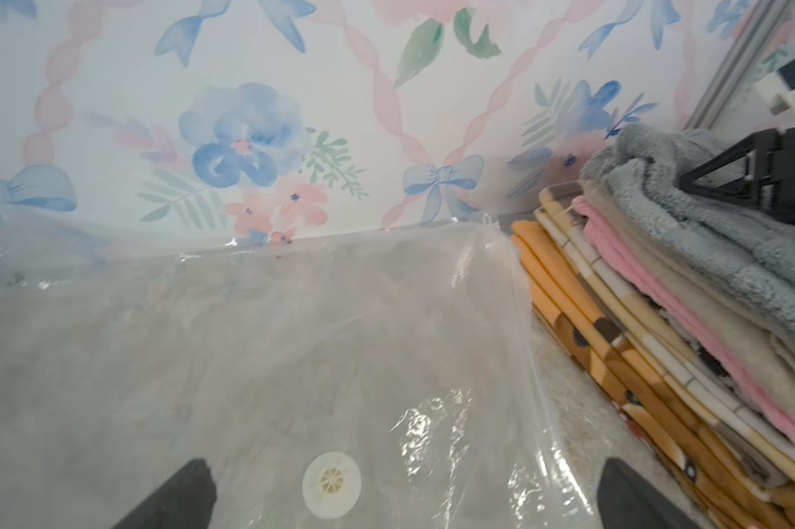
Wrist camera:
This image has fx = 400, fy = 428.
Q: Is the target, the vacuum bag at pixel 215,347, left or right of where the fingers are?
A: Left.
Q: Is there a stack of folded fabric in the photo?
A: Yes, on the right.
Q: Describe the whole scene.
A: A large, clear plastic bag with a round white valve lies flat in front of a white backdrop printed with blue and pink flowers, ribbons and bows. To its right is a pile of folded cloths in grey, pink, beige and orange, with a black gripper-like tool over the top of the pile. Dark tips also show at the bottom edge of the view.
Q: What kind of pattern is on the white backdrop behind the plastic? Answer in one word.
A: Floral
